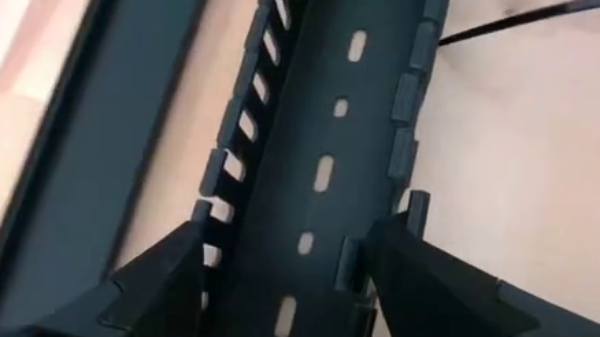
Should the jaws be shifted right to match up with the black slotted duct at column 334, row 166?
yes

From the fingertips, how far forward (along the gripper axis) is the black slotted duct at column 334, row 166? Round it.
2 centimetres

